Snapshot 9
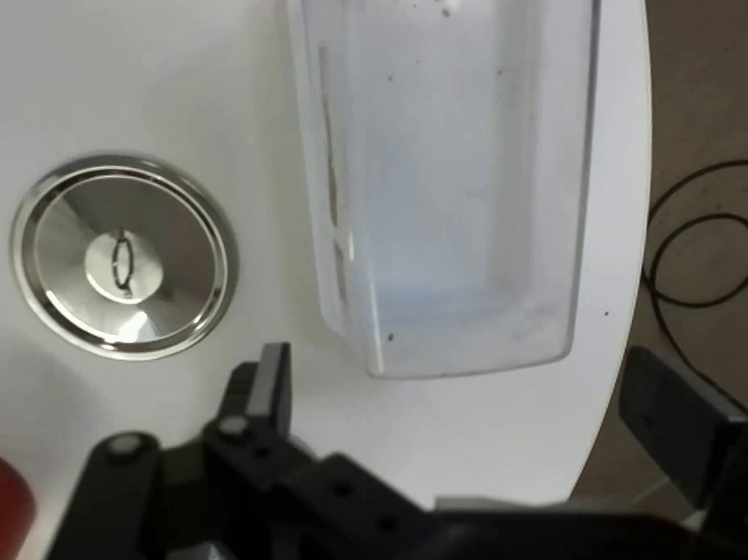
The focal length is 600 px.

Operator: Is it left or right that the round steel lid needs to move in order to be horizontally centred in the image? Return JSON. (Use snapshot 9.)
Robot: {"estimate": "right"}
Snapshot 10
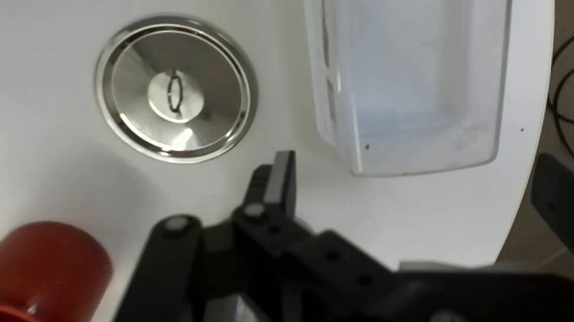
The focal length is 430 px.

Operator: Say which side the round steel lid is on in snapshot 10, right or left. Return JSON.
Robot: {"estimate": "left"}
